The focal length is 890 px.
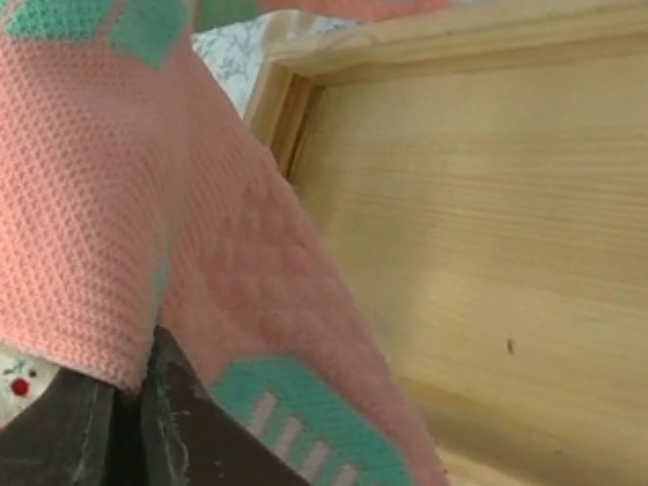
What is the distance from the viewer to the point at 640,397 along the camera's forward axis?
402mm

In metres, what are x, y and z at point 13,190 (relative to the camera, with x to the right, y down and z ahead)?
(-0.043, -0.007, 0.118)

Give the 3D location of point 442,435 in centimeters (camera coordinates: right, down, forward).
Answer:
(5.6, 9.7, 46.8)

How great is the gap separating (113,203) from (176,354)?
2.2 centimetres

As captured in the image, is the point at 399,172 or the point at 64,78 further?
the point at 399,172

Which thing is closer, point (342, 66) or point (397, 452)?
point (397, 452)

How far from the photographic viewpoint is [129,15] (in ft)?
0.439

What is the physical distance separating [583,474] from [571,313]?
7.3cm

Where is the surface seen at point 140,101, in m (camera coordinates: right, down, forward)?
(-0.028, -0.021, 0.130)

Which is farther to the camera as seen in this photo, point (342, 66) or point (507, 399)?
point (342, 66)

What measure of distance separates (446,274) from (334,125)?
168mm

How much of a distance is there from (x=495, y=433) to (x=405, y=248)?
129 millimetres

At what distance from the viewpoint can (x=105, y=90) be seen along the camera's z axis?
12.7 centimetres

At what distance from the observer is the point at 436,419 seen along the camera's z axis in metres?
0.474

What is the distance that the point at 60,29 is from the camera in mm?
127

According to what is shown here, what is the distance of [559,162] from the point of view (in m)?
0.472

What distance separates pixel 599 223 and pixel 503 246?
5.3 cm

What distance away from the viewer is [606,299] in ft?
1.405

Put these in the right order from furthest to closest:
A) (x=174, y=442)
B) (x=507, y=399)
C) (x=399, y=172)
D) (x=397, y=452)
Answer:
(x=399, y=172), (x=507, y=399), (x=397, y=452), (x=174, y=442)

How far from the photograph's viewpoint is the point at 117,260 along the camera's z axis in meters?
0.116

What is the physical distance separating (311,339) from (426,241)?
37.7cm

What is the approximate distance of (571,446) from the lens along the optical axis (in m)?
0.417

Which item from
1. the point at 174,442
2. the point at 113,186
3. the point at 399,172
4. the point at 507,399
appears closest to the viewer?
the point at 174,442
